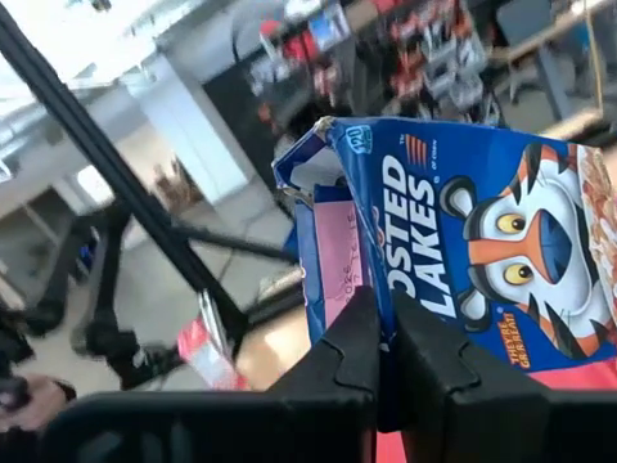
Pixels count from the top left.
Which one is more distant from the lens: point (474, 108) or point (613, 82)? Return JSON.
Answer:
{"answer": "point (613, 82)"}
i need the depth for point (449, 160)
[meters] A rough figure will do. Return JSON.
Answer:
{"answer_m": 0.12}
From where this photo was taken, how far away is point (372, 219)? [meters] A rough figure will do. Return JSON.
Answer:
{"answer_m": 0.10}
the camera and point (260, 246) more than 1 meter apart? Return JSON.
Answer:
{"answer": false}
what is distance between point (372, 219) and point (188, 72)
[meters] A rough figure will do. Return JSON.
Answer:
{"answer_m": 4.58}
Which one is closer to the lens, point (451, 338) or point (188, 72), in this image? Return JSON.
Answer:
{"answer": "point (451, 338)"}
